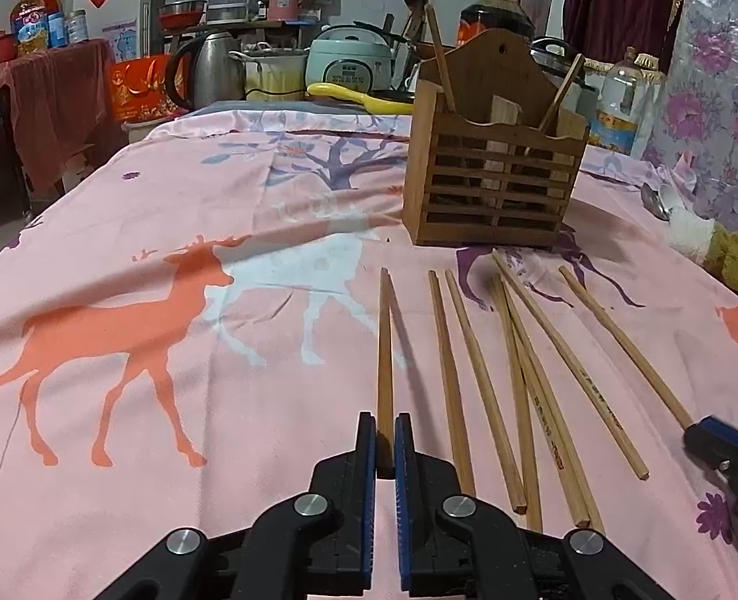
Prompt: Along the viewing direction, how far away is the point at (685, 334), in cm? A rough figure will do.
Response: Somewhere near 28 cm.

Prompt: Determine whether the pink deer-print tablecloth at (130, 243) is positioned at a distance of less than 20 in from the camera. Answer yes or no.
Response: Yes

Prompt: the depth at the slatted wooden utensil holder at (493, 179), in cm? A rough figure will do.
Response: 33 cm or so.

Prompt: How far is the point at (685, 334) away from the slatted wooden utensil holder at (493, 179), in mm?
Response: Straight line: 221 mm.

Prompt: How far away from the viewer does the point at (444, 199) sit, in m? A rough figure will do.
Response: Roughly 0.34 m from the viewpoint.

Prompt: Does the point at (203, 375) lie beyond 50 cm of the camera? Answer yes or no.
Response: No

